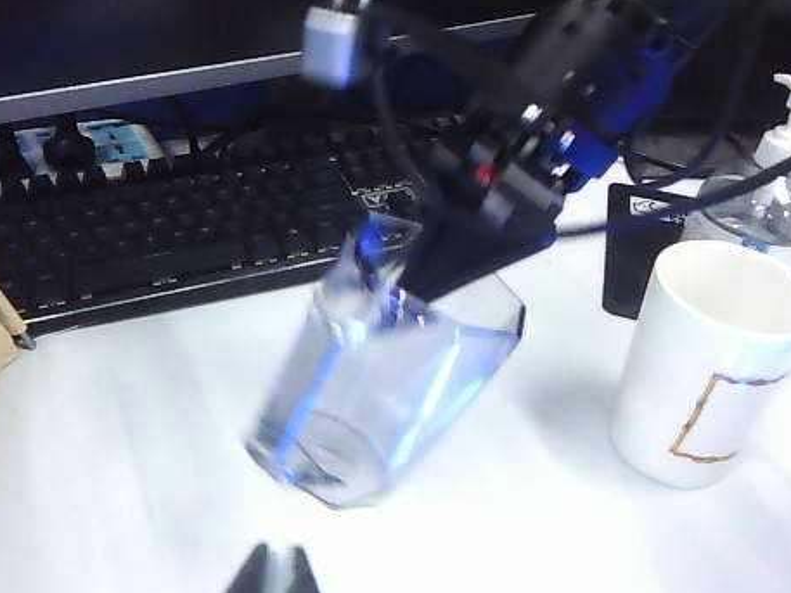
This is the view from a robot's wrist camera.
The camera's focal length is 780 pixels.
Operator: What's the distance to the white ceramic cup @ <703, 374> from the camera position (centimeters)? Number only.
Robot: 39.8
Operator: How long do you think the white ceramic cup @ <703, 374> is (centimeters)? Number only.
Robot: 14.1
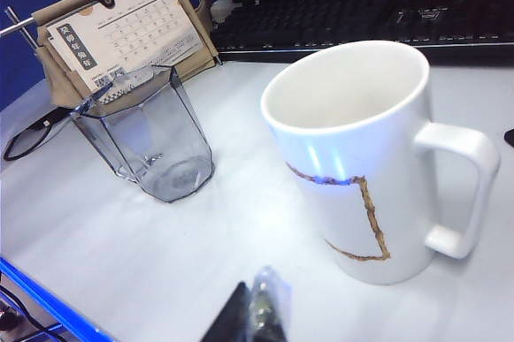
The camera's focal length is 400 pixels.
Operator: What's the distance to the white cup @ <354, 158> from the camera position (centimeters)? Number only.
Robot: 17.3
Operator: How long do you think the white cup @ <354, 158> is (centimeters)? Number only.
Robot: 12.4
